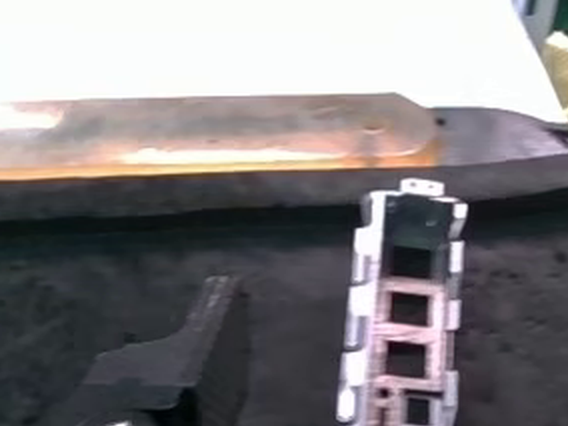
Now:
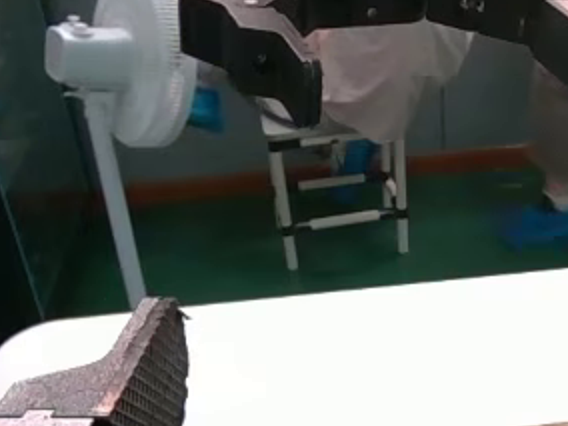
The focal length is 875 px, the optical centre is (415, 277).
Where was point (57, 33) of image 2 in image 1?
out of view
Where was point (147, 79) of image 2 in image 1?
out of view
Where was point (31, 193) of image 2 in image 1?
out of view
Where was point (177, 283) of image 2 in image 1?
out of view
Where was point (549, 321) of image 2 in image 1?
out of view
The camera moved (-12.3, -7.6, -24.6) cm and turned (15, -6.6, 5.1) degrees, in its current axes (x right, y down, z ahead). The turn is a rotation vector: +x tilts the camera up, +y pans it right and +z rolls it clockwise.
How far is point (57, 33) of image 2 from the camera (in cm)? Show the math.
Match in image 1: out of view, so can't triangulate
Depth by eye ~ 160.4 cm
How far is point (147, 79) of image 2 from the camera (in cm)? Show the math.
Match in image 1: out of view, so can't triangulate
Depth by eye ~ 167.6 cm
